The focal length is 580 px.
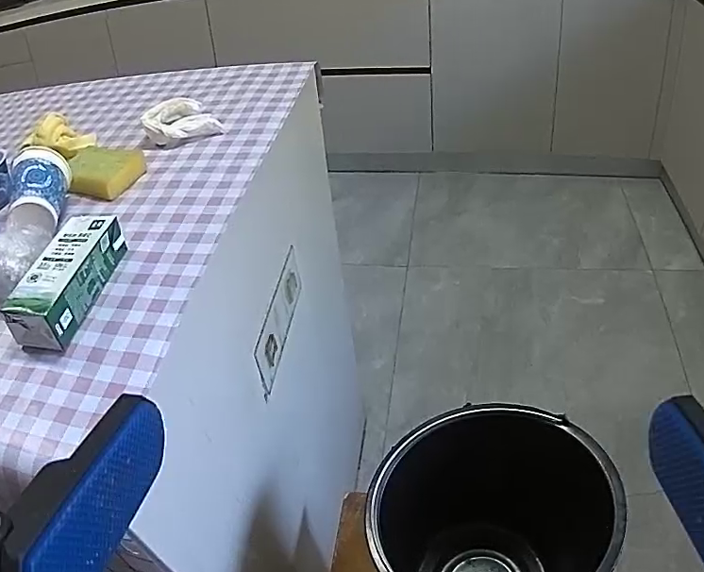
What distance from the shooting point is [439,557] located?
2.191 feet

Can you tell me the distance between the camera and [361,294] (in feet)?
5.501

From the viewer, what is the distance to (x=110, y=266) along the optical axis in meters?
0.469

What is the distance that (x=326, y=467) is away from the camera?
3.141ft

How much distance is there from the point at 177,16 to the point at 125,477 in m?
2.050

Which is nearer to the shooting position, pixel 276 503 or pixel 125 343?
pixel 125 343

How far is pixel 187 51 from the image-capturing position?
6.258 ft

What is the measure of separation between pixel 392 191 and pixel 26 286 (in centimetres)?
173.1

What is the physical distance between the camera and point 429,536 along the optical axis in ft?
2.139

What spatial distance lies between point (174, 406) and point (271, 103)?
43.0cm

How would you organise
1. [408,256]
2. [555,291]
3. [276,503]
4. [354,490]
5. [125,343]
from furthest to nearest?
[408,256]
[555,291]
[354,490]
[276,503]
[125,343]

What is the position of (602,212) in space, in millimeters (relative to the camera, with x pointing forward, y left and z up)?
(1848, -860, 243)

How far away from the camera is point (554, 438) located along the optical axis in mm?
541

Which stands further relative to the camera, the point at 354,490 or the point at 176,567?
the point at 354,490

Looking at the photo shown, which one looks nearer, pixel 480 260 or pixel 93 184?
pixel 93 184

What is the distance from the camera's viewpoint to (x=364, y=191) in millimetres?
2071

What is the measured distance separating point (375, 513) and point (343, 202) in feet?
5.326

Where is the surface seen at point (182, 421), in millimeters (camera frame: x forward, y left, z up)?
(431, 133, -107)

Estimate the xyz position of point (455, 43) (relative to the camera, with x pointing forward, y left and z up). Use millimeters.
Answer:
(1749, -330, 788)

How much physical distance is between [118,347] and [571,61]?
1771 millimetres

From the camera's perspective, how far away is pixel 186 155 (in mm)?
615

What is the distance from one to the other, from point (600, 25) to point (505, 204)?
70.0cm

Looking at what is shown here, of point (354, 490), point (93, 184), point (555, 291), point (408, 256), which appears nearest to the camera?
point (93, 184)
